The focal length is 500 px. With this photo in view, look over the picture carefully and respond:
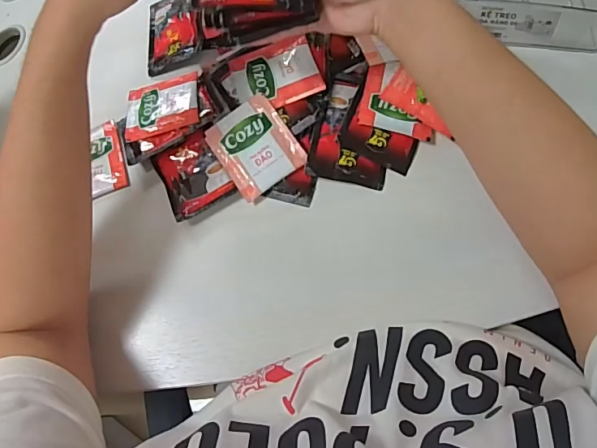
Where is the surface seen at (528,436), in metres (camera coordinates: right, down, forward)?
(0.120, 0.113, 0.224)

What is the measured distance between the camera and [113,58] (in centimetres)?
49.2

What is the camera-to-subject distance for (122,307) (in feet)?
1.352

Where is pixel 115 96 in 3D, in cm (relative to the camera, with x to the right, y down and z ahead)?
(-18.6, -12.9, 47.2)

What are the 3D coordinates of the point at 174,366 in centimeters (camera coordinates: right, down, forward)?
(-10.1, 11.9, 39.0)

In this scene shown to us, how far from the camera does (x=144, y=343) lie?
0.400m

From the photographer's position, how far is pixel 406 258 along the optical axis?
1.319ft

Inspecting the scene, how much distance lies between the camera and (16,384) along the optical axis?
0.283 meters

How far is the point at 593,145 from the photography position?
11.54 inches

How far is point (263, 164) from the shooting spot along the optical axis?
0.415m

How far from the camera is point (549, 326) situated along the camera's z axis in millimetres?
388

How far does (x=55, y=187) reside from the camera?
0.311 meters
